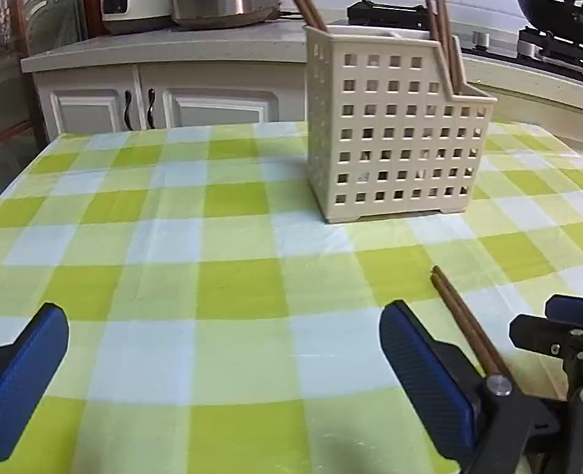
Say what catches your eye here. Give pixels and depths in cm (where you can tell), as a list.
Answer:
- cream perforated utensil caddy [394, 140]: 27.1 cm
- counter [225, 42]: 61.9 cm
- wok [570, 11]

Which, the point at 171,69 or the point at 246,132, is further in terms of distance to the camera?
the point at 171,69

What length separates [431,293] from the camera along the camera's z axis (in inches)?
9.66

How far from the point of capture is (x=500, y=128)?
528 millimetres

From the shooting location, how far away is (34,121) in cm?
102.5

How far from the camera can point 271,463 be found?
153mm

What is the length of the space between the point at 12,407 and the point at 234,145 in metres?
0.401

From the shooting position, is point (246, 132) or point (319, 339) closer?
point (319, 339)

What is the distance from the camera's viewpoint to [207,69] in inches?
26.68

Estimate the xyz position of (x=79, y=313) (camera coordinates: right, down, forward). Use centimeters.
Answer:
(-13.4, 5.3, 21.5)

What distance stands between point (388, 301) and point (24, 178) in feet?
1.353

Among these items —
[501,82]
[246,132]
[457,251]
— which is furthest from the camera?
[501,82]

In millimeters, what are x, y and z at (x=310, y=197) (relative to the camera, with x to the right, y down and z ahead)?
(18, -35, 341)

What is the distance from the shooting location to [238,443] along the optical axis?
0.160 m

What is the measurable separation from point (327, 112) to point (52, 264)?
238 millimetres

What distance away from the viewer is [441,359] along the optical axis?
0.297 feet

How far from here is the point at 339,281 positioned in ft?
0.834

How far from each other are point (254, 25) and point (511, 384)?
967 mm
